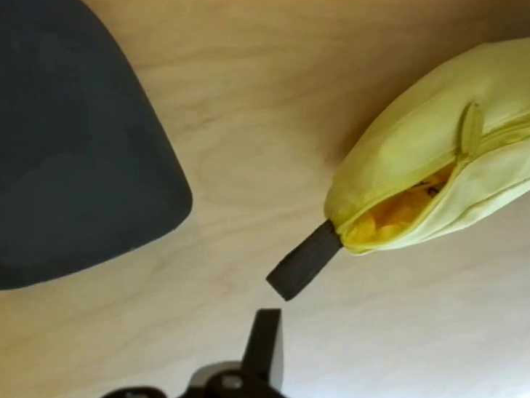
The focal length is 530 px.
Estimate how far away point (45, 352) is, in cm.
28.4
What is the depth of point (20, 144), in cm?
20.2
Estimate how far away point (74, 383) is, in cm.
30.1
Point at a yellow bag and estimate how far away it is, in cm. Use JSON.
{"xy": [499, 141], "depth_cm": 25.7}
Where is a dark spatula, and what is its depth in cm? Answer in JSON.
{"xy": [35, 154], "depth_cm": 20.4}
